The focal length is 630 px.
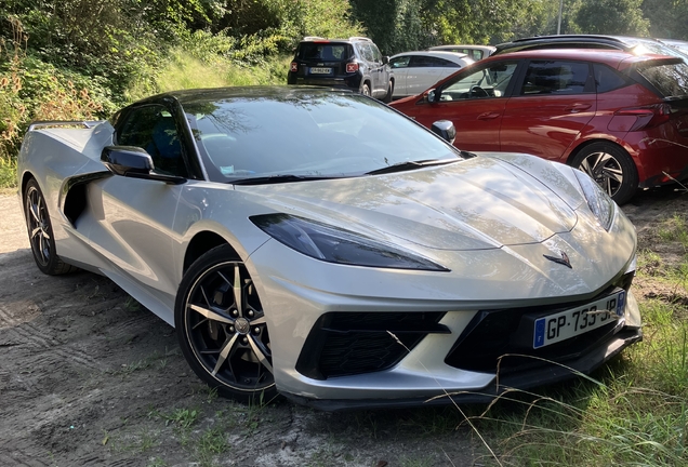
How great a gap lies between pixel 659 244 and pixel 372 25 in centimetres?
2545

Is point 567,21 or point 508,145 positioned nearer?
point 508,145

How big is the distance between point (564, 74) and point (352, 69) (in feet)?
29.1

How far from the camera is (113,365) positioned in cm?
310

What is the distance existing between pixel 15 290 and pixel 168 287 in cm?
183

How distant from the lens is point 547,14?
77938 mm

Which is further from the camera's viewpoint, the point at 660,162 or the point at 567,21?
the point at 567,21

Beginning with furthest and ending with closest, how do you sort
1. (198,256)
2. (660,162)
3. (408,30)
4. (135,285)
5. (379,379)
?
(408,30) → (660,162) → (135,285) → (198,256) → (379,379)

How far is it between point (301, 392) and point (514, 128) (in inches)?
192

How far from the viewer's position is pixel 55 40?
34.8 ft

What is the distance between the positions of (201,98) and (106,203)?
0.81 m

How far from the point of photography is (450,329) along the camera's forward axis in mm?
2186

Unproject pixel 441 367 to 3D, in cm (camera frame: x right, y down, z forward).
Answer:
(35, 47, 223)

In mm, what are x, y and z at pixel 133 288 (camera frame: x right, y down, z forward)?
(-1135, 295, 3379)

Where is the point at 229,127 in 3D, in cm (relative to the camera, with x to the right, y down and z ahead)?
(-60, -56, 328)

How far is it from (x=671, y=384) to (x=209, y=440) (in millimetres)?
1793

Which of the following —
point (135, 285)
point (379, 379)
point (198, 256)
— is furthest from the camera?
point (135, 285)

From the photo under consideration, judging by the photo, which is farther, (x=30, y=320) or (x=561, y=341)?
(x=30, y=320)

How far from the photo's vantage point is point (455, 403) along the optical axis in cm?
220

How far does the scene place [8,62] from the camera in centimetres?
908

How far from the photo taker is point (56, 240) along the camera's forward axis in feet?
13.5

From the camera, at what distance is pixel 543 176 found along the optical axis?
3.34 meters

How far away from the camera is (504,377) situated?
2.26 m
